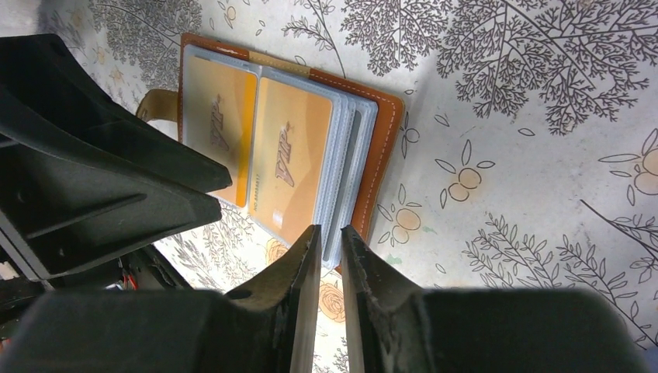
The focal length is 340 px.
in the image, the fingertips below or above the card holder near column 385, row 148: below
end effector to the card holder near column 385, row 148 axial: 0.03 meters
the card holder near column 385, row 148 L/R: right
